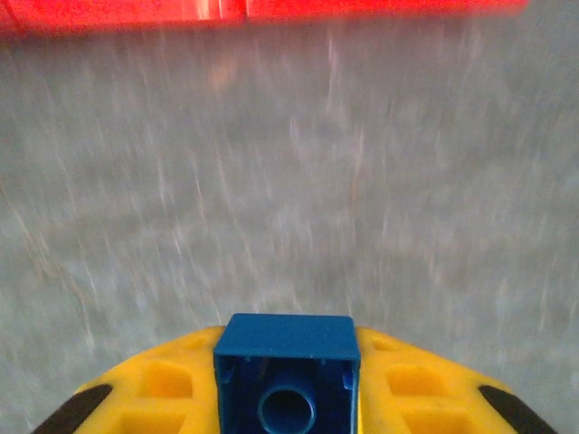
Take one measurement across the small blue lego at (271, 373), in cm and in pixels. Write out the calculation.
True span: about 2.7 cm
Opposite edges: (216, 373), (357, 373)
Span in pixels = 357 - 216 = 141 px
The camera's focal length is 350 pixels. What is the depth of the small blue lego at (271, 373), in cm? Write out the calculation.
Depth = focal length * true span / span in pixels = 350 * 2.7 / 141 = 6.7 cm
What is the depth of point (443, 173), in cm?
17.0
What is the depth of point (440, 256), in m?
0.17
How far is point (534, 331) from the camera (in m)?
0.16
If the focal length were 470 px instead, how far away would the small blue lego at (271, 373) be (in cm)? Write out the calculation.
Depth = focal length * true span / span in pixels = 470 * 2.7 / 141 = 9.0 cm
